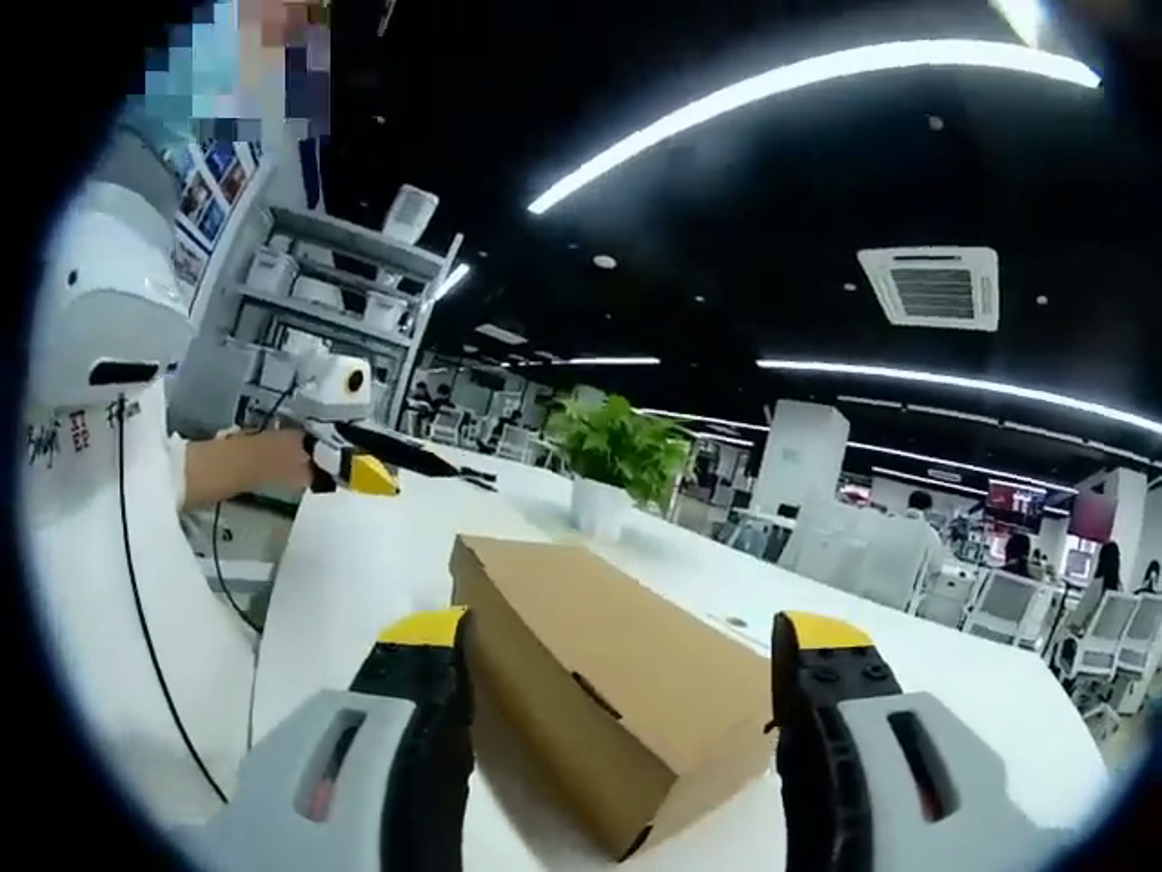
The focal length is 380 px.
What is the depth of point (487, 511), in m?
0.822
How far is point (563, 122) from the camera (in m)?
1.709
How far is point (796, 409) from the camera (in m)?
4.859
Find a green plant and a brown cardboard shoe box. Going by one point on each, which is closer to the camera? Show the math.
Green plant: at (614, 445), depth ≈ 87.2 cm
Brown cardboard shoe box: at (636, 703), depth ≈ 15.7 cm
Depths: 15.7 < 87.2
Closer: brown cardboard shoe box
